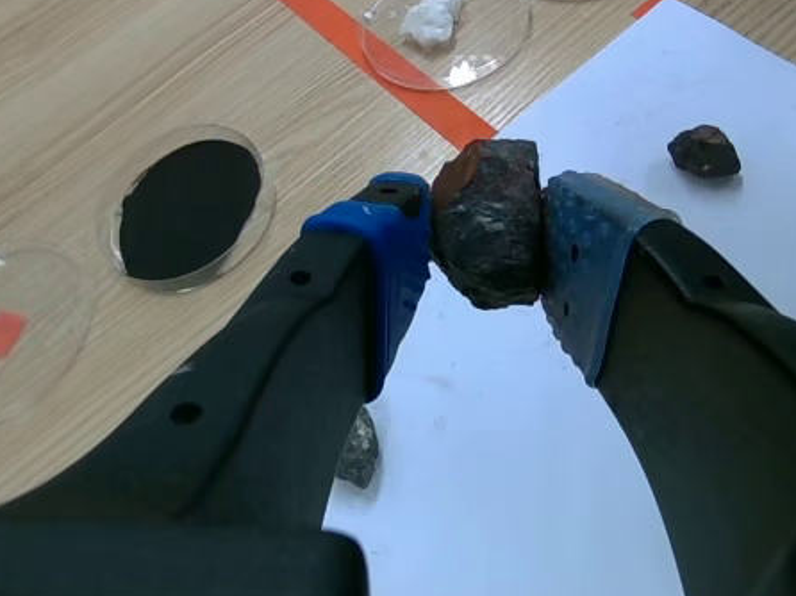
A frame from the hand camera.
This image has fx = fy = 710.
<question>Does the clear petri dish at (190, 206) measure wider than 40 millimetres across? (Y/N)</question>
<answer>Y</answer>
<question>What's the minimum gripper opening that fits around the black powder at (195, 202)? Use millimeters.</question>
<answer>around 76 millimetres</answer>
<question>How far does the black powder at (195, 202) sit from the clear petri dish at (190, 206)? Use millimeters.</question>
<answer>around 3 millimetres</answer>
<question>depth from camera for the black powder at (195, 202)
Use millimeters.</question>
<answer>around 343 millimetres</answer>
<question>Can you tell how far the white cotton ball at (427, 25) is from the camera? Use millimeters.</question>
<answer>around 365 millimetres</answer>
